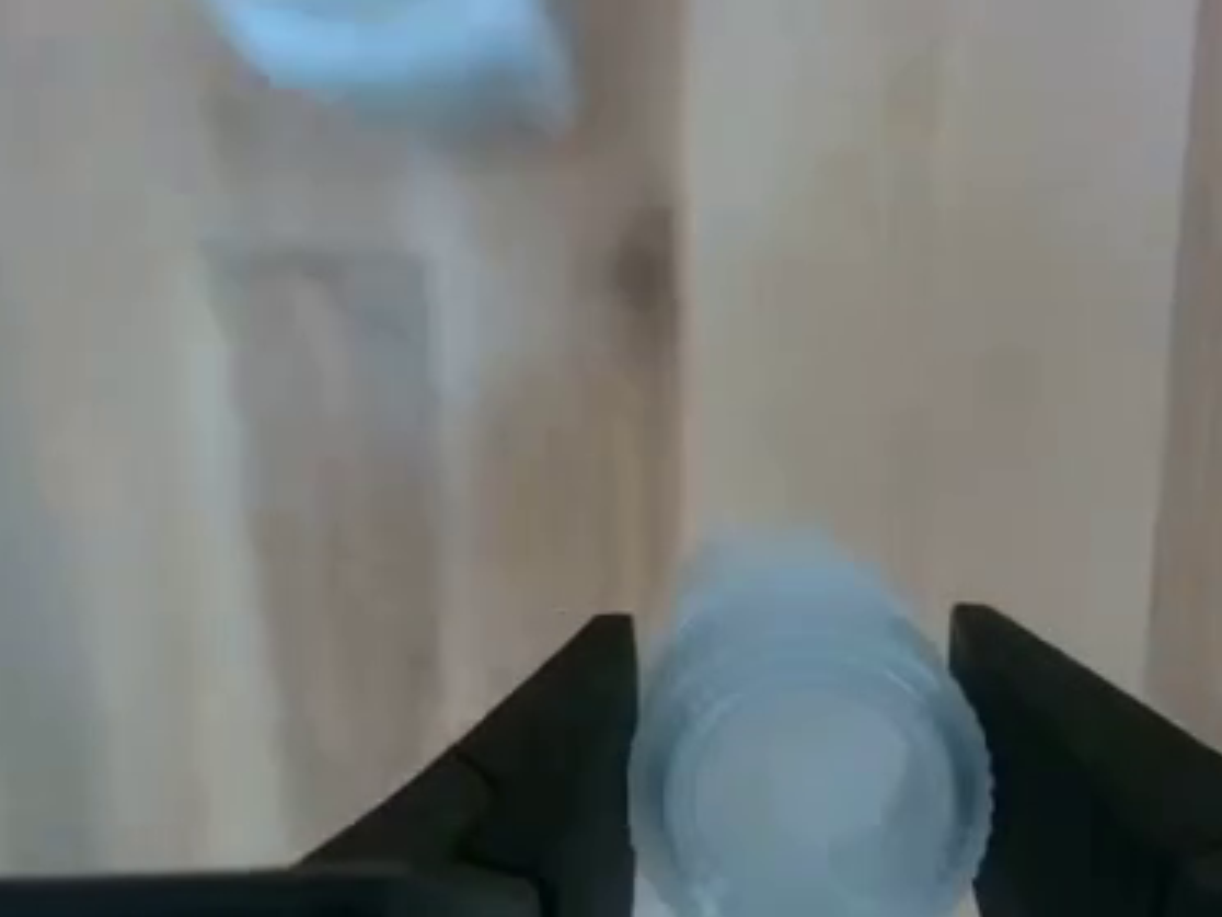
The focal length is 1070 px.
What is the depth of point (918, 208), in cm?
18.4
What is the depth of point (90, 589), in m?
0.193
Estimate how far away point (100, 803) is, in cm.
19.9
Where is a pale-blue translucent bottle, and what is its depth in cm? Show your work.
Position in the image: (809, 793)
Opposite edges: (632, 764), (987, 764)
Apparent size = 987 - 632 = 355 px
Physical size ≈ 2.9 cm
Depth = focal length * physical size / apparent size = 1070 * 2.9 / 355 = 8.7 cm
